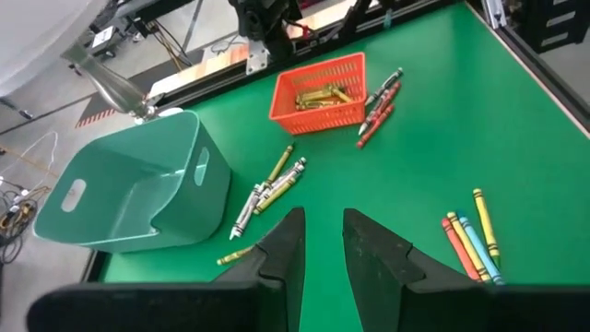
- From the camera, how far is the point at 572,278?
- The point at 572,278 sits about 26.8 cm away.
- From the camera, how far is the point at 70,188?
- The point at 70,188 sits about 50.2 cm away.
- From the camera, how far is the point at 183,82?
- The point at 183,82 sits about 75.6 cm away.
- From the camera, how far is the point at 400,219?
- The point at 400,219 sits about 35.8 cm away.
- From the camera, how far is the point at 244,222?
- The point at 244,222 sits about 43.7 cm away.
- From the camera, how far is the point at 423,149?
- The point at 423,149 sits about 39.9 cm away.
